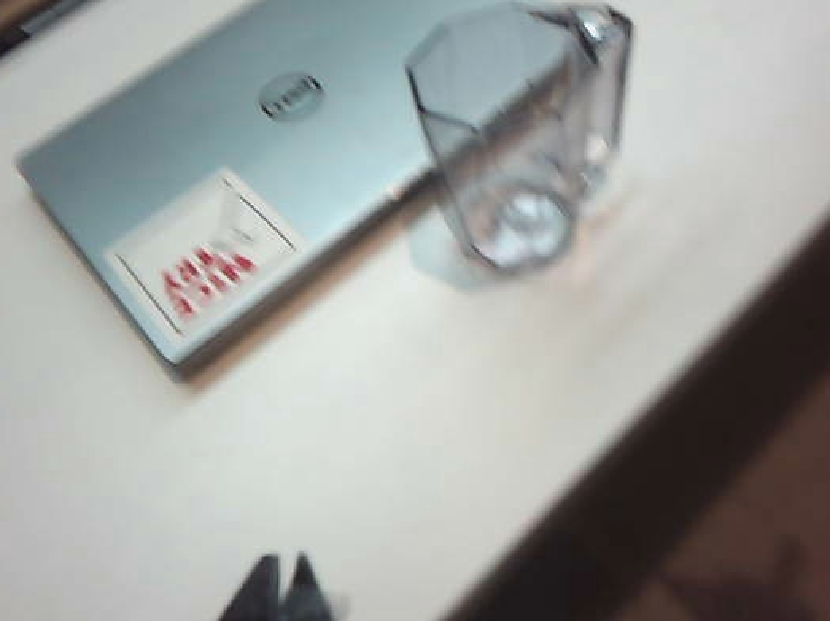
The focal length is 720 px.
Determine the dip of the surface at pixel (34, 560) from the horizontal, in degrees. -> 0
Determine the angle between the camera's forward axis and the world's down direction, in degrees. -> 35
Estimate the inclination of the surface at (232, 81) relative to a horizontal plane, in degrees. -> 1
